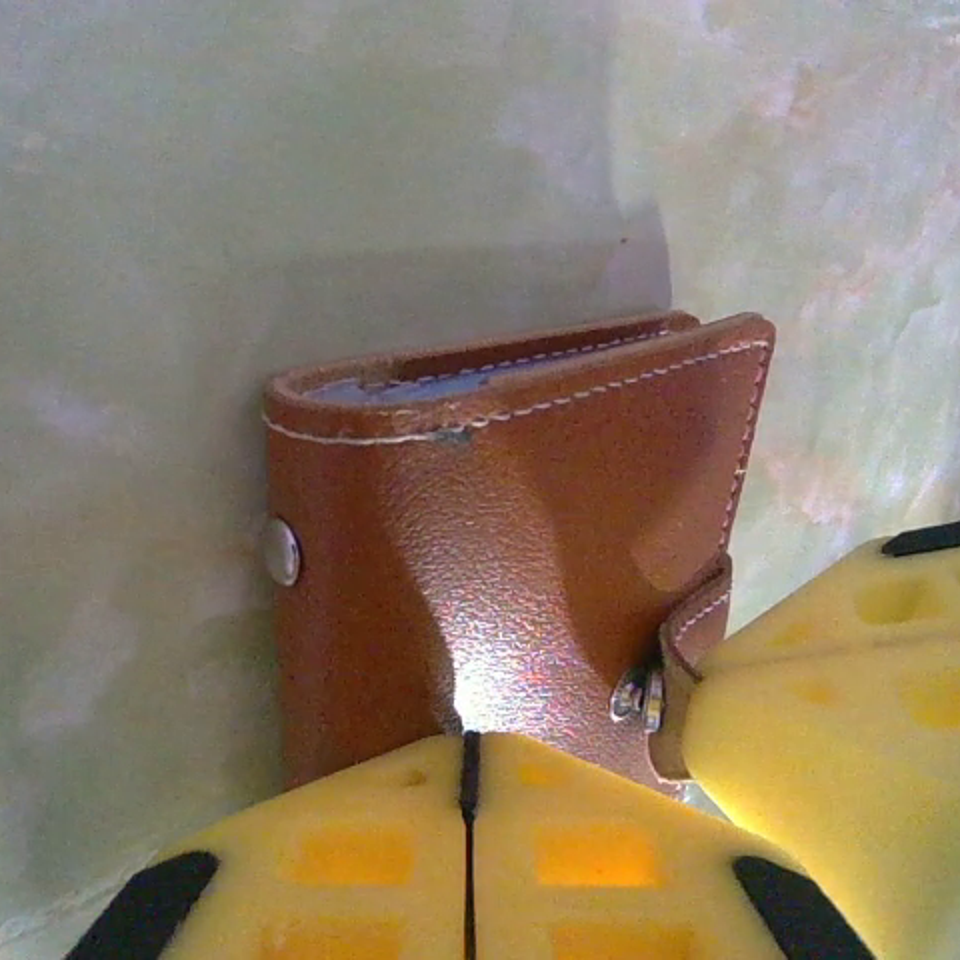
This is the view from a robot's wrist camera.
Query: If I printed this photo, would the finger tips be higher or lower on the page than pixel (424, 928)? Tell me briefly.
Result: In the photo, the finger tips appear higher than pixel (424, 928).
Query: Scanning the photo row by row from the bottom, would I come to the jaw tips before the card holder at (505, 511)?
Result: Yes.
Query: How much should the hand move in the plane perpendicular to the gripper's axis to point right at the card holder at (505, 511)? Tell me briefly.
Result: Shift 0.3 centimetres to the right and 3.0 centimetres up.
